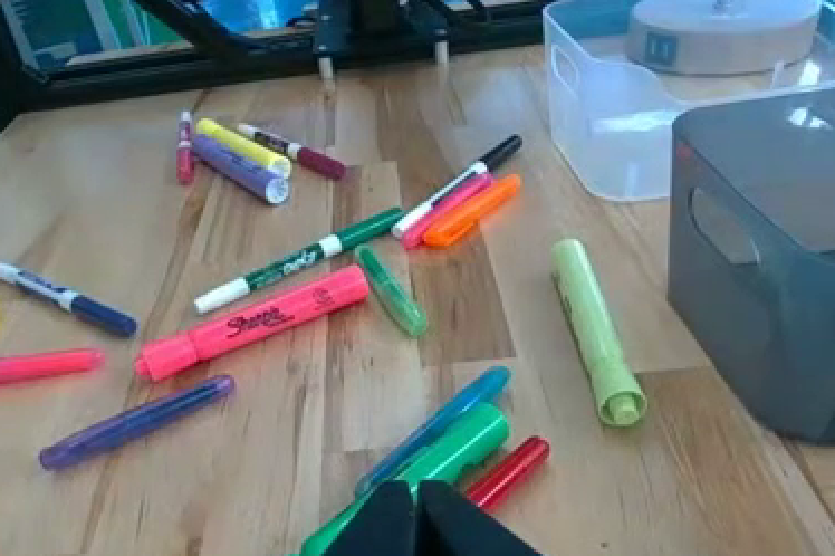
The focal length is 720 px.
Sorting the green marker seen at 373,226 and the pink marker seen at 170,353 by pixel x in descending order, which comes first, the pink marker seen at 170,353 or the green marker seen at 373,226?

the green marker

Is the blue marker seen at 72,302 neither left of the centre nor in the exact middle of the photo?

no

To give the pink marker seen at 170,353 more sideways clearance from the green marker seen at 373,226, which way should the pink marker seen at 170,353 be slid in the image, right or left?

left

Cutting the print down the middle and keeping only the left piece, would you still have most of the blue marker seen at 72,302?

yes

